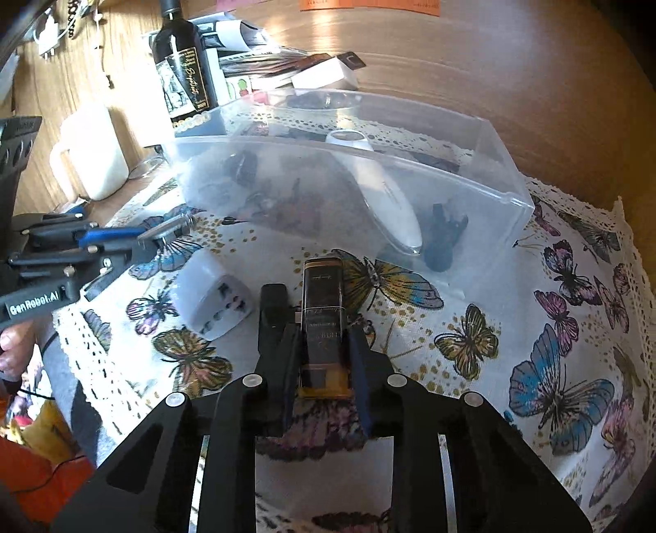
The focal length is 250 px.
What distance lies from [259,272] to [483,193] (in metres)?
0.133

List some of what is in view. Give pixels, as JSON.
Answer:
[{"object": "white jug", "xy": [92, 152]}, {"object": "lace-edged cloth", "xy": [574, 308]}]

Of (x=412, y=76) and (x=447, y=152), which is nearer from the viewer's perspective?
(x=447, y=152)

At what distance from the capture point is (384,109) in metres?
0.213

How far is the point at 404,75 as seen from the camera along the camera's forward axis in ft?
0.867

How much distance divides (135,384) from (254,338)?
8.1 cm

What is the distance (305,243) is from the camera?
0.170 meters

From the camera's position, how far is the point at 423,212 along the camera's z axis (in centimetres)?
11.7

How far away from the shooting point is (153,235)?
0.148 m

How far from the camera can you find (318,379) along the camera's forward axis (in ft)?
0.346

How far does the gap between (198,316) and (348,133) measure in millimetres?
198

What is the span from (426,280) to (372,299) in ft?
0.122

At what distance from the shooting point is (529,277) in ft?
0.474

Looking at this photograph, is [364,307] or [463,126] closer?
[364,307]

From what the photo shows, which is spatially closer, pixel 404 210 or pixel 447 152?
pixel 404 210

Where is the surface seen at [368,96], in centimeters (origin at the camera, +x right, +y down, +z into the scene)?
(4.6, -17.4, 20.4)

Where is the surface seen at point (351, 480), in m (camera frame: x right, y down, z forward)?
(0.013, 0.090, 0.082)

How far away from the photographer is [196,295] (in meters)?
0.110
